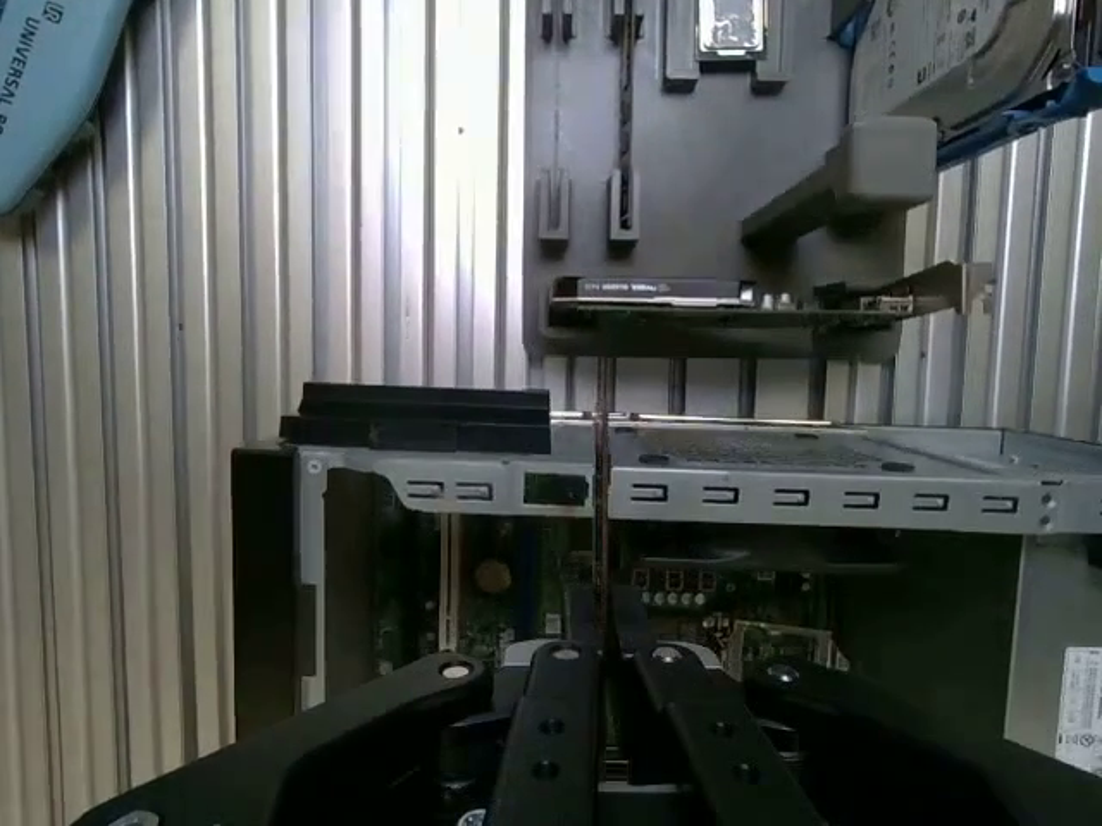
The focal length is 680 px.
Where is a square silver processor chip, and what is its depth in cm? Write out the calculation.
Position in the image: (729, 42)
Endpoints: (698, 30), (765, 30)
Size in the image = 765 − 698 = 67 px
Actual size ≈ 3.4 cm
Distance = focal length × actual size ÷ size in the image = 680 × 3.4 ÷ 67 = 34.5 cm
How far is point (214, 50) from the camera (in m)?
0.35
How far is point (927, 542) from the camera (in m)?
0.29
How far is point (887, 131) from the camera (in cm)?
22.6
